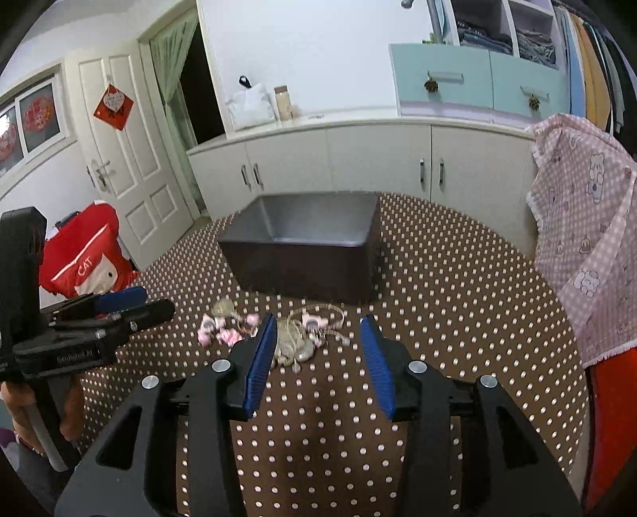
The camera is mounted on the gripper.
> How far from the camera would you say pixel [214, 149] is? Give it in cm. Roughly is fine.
100 cm
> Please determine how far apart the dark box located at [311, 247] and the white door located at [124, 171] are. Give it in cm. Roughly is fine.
192 cm
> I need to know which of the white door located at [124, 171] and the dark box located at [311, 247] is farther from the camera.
the white door
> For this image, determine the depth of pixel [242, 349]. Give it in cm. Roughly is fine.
9 cm
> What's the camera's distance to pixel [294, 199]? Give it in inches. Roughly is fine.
10 in
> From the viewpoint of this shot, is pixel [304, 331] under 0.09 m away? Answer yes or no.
no
